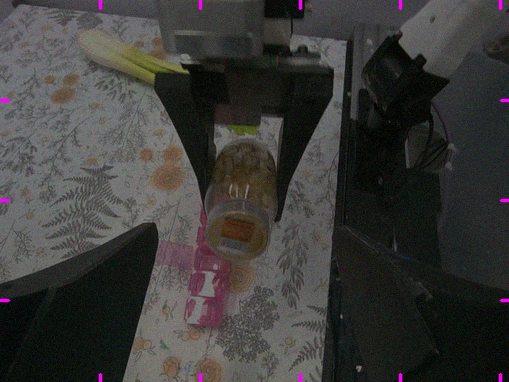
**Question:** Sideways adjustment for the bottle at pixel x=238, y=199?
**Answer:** 5 mm left

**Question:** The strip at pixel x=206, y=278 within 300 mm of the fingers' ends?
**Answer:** Yes

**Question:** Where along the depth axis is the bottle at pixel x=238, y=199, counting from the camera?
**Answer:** 197 mm

